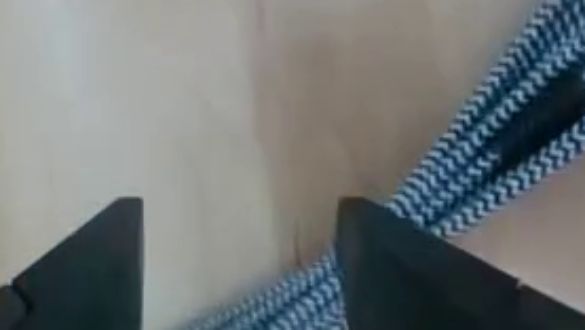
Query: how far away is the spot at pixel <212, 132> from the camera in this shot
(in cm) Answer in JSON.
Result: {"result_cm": 14.7}
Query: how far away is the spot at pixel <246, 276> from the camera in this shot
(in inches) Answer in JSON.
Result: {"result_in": 6.0}
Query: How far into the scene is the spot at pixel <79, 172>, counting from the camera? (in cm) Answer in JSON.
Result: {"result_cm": 15.2}
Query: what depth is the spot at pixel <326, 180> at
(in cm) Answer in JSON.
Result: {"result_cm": 14.6}
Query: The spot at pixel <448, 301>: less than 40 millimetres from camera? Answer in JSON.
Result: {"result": false}
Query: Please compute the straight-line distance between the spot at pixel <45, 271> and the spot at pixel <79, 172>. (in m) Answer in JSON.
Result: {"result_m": 0.080}
